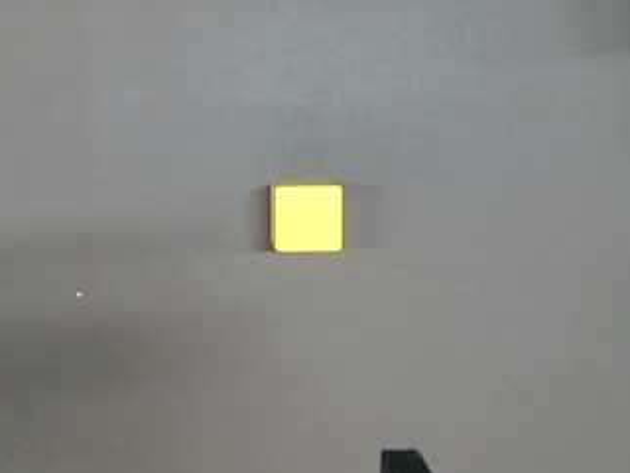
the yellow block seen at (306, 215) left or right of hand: right
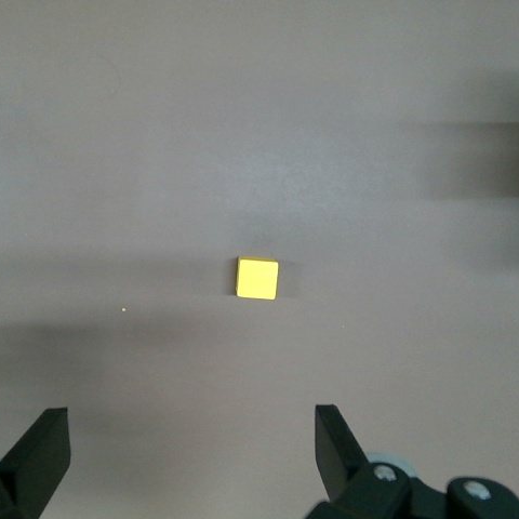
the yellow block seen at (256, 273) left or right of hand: right
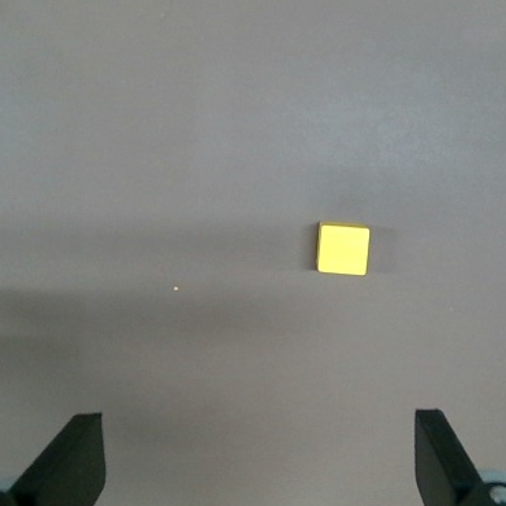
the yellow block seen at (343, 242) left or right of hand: right
